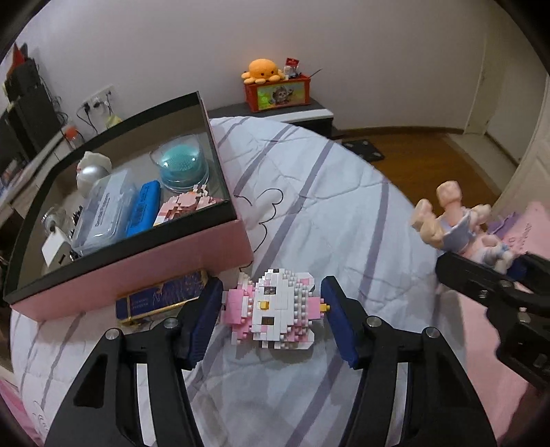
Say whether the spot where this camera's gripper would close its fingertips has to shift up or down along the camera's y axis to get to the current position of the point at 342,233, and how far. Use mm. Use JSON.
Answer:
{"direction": "up", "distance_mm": 29}

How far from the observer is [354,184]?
0.590ft

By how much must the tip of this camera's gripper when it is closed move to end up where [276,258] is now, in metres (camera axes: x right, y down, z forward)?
(0.005, -0.013, 0.013)

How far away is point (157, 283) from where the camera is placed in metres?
0.125

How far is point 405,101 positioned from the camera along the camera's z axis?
1.305m

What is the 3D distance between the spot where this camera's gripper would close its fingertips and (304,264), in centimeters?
2.6

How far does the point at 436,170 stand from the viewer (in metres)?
1.244

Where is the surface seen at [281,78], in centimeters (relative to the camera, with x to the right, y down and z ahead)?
(5.8, -74.4, 88.1)

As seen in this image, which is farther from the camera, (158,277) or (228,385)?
(158,277)

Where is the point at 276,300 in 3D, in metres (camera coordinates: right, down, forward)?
(0.003, 0.037, 0.100)

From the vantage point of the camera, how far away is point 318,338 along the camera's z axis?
0.109 meters

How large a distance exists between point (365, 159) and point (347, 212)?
1.347 meters

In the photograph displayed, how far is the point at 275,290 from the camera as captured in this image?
0.338ft

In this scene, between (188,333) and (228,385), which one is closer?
(188,333)

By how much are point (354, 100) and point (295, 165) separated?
1.483 metres

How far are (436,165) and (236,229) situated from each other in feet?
6.116

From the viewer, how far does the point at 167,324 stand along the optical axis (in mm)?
72

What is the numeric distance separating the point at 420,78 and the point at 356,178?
1.953 meters

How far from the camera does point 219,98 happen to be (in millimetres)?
1047

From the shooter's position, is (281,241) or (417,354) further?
(281,241)

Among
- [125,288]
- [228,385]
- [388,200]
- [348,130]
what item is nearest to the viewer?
[228,385]

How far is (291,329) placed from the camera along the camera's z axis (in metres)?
0.094

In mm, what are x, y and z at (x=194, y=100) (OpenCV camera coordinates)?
(-103, -170, 237)

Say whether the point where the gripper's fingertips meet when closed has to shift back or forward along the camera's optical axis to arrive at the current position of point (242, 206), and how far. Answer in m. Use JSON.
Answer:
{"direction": "forward", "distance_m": 0.043}

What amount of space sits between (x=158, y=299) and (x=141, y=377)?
61 mm

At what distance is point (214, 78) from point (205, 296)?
123.4cm

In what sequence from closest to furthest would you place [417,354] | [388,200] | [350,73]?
[417,354]
[388,200]
[350,73]
